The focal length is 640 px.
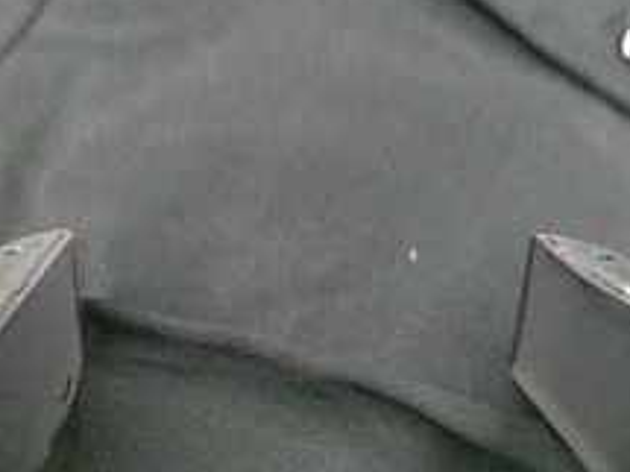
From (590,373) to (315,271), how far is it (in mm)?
63

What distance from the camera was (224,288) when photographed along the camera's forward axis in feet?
0.45

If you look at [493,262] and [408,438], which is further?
[493,262]

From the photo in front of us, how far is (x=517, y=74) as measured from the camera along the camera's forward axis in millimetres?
179

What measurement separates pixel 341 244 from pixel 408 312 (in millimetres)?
22

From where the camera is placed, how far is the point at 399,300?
0.448 ft

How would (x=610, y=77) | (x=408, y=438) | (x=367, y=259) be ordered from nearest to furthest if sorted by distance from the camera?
(x=408, y=438) → (x=367, y=259) → (x=610, y=77)

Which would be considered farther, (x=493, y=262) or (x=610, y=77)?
(x=610, y=77)

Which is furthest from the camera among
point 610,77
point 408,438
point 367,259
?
point 610,77

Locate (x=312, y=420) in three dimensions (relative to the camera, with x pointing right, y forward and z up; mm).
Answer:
(-1, 117, -34)

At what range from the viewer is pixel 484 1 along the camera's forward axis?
186 millimetres

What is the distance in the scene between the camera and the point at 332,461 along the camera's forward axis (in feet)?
0.36

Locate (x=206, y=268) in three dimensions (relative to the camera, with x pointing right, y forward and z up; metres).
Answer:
(-0.024, 0.138, -0.007)

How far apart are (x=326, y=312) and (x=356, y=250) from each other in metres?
0.02

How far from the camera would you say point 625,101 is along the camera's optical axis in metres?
0.17

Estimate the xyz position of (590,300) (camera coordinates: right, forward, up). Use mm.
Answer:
(36, 89, -9)

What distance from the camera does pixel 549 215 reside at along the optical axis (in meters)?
0.15

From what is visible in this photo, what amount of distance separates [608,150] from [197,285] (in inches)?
4.23

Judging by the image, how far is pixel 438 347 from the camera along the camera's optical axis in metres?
0.13

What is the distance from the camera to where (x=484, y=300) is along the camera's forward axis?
0.14 m

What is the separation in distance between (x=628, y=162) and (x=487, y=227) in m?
0.04
